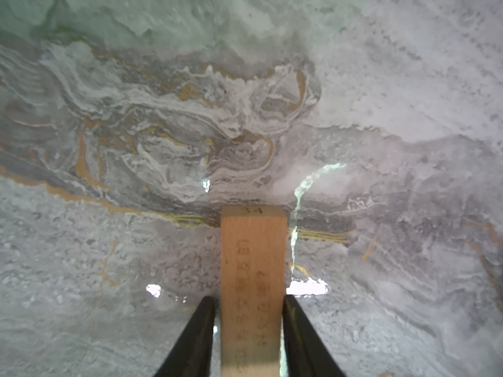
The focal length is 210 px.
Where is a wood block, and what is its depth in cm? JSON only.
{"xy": [254, 226], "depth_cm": 7.7}
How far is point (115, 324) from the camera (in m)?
0.095
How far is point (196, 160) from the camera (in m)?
0.086
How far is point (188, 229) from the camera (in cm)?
9.0
